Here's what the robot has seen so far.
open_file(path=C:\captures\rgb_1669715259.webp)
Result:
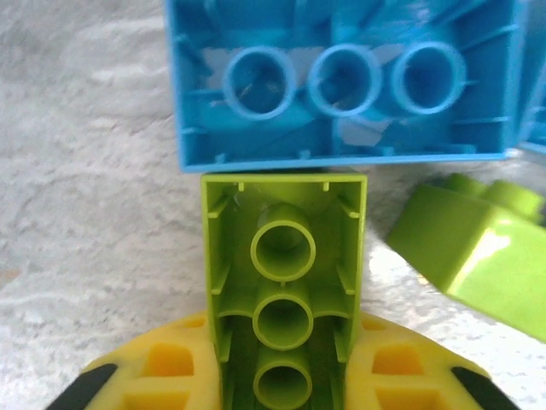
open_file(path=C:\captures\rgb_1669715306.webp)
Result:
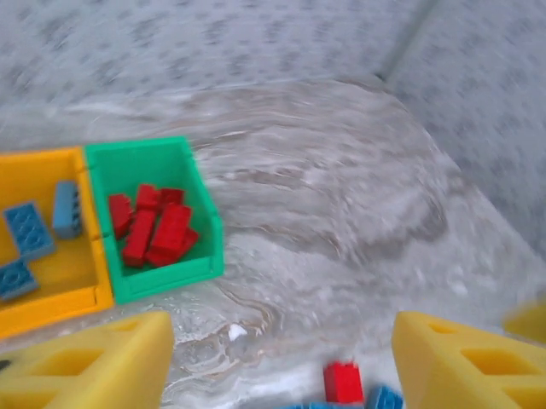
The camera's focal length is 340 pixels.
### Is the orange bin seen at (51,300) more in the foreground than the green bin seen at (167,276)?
Yes.

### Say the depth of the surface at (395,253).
About 20.9 in.

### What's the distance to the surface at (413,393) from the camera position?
About 3.2 in.

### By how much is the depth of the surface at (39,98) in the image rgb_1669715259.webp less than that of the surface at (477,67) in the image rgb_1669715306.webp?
24.1 in.

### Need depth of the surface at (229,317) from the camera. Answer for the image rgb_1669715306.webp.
About 15.8 in.

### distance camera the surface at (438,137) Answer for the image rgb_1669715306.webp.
About 31.8 in.

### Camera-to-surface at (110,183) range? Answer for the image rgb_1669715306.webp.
About 16.8 in.

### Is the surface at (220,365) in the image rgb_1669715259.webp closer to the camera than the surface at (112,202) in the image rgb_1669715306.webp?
Yes.

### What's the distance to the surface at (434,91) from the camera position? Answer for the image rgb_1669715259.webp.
About 2.8 in.

